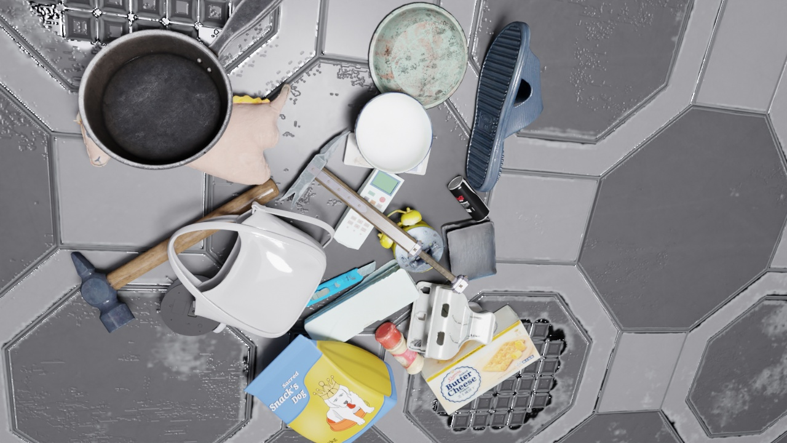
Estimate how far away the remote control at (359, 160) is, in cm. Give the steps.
Edges: (345, 147), (427, 166)
Real size parallel to the image plane ≈ 13.4 cm
Size in the image = √((427 - 345)² + (166 - 147)²) = 84 px
Focal length ≈ 560 px
Depth = focal length × real size / size in the image = 560 × 13.4 / 84 = 89.3 cm
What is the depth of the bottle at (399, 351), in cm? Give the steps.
Edges: (379, 326), (421, 370)
Real size parallel to the image plane ≈ 11.0 cm
Size in the image = √((421 - 379)² + (370 - 326)²) = 61 px
Depth = focal length × real size / size in the image = 560 × 11.0 / 61 = 101.0 cm
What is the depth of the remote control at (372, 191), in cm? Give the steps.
Edges: (388, 173), (341, 245)
Real size parallel to the image plane ≈ 13.8 cm
Size in the image = √((388 - 341)² + (245 - 173)²) = 86 px
Depth = focal length × real size / size in the image = 560 × 13.8 / 86 = 89.9 cm
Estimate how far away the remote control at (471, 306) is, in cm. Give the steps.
Edges: (416, 315), (481, 307)
Real size parallel to the image plane ≈ 12.0 cm
Size in the image = √((481 - 416)² + (315 - 307)²) = 65 px
Depth = focal length × real size / size in the image = 560 × 12.0 / 65 = 103.4 cm
